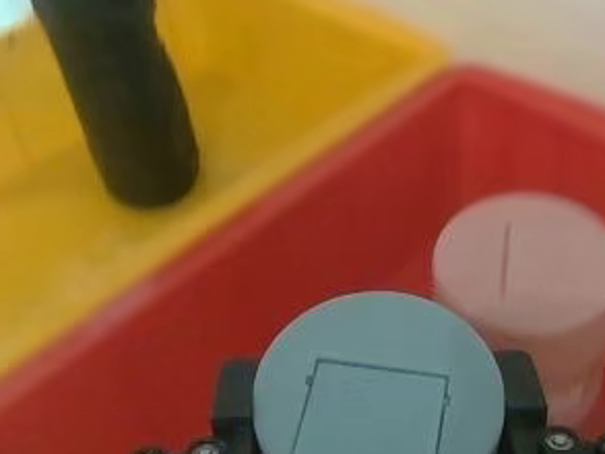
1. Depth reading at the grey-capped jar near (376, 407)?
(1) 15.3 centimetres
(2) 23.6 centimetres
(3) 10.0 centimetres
1
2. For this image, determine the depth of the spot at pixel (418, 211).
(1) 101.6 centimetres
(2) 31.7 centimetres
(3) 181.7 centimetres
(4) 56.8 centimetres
2
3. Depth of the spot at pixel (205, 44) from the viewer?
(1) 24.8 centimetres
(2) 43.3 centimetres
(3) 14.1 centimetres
2
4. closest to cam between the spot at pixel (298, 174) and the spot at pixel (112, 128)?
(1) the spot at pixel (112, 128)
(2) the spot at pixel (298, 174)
2
